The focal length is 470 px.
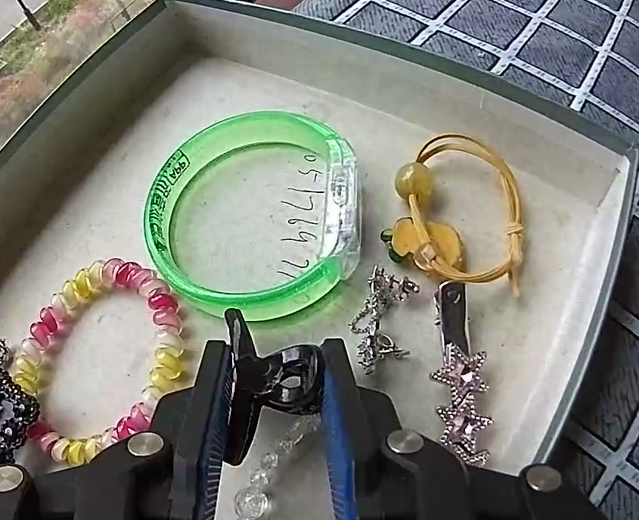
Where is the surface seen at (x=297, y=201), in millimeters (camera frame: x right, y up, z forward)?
(-7, 20, 159)

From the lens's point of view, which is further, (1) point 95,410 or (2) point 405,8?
(2) point 405,8

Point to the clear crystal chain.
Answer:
[277, 518]

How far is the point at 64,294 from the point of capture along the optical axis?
0.478 feet

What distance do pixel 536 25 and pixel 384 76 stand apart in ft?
0.34

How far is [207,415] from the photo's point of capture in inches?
3.45

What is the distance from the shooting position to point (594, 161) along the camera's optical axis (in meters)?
0.13

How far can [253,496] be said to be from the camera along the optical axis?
11.9 cm

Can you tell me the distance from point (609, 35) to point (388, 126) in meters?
0.14

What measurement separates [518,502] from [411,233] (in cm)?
9.0

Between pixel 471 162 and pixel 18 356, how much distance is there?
0.17 metres

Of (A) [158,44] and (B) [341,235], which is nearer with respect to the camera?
(B) [341,235]

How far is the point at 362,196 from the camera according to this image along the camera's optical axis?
0.16m

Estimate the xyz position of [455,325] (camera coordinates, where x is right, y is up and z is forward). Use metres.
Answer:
(0.039, -0.019, 0.129)

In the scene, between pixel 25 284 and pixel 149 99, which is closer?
pixel 25 284

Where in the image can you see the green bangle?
(254, 222)

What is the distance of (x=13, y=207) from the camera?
0.536 ft

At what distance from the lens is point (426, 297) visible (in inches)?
5.50

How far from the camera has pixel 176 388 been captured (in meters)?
0.13
